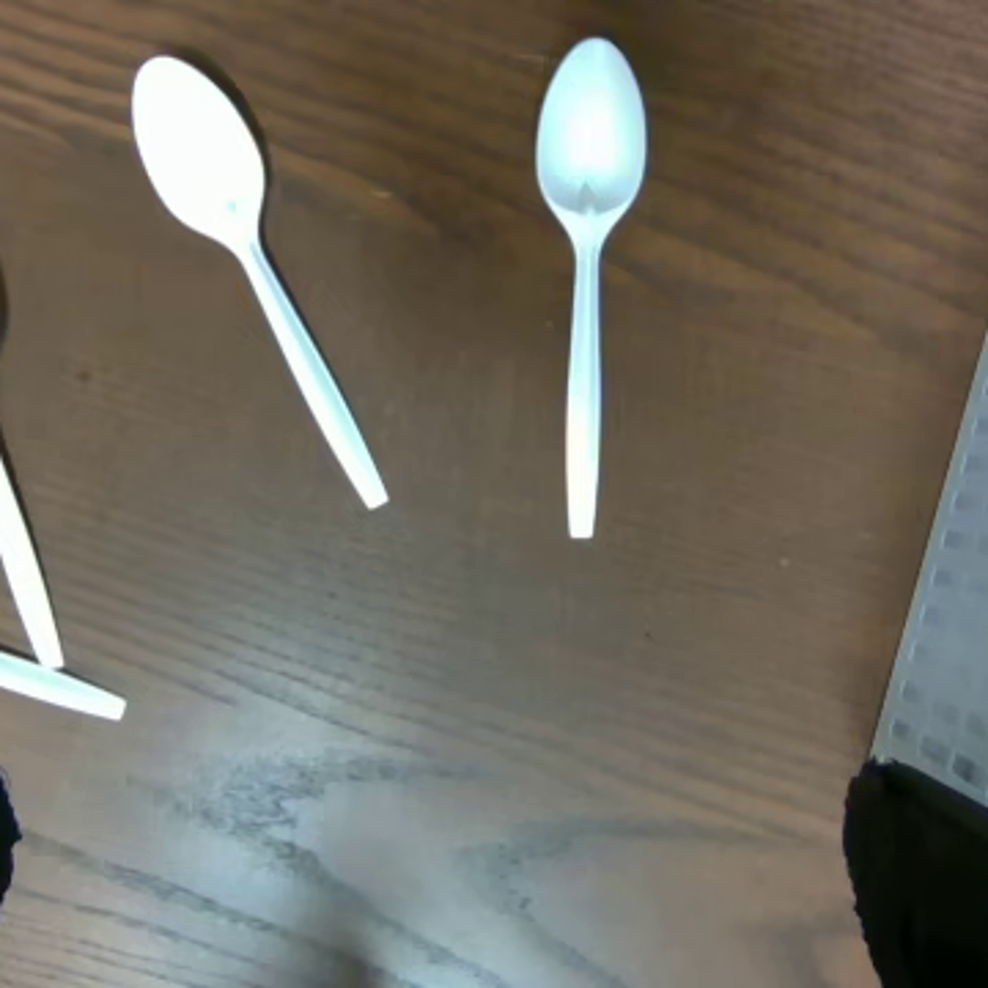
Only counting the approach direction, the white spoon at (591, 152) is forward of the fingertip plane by 25 centimetres.
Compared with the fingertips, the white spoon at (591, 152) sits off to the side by 6 centimetres right.
